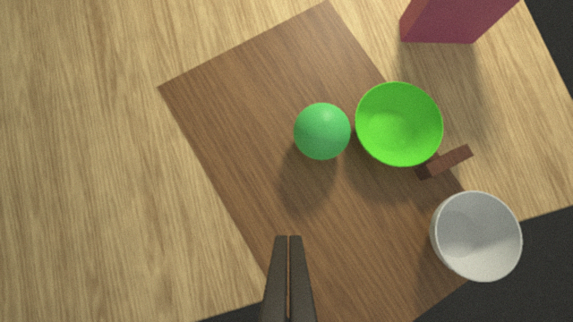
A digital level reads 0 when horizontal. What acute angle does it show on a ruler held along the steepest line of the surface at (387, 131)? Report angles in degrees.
0
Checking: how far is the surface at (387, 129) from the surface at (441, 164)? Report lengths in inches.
3.2
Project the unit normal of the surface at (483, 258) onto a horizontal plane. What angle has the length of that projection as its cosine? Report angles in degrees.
31
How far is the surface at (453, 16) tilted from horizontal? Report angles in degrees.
90
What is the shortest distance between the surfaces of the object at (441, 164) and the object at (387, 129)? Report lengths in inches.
0.2
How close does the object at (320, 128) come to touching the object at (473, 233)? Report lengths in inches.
5.0
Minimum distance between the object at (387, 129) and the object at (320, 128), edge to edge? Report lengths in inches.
0.3
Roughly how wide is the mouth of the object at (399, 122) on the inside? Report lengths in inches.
4.3
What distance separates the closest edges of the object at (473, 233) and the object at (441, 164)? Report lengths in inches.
1.2
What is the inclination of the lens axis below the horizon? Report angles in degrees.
78
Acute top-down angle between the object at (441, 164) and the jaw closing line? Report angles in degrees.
27
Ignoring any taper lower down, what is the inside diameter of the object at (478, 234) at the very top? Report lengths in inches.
3.7
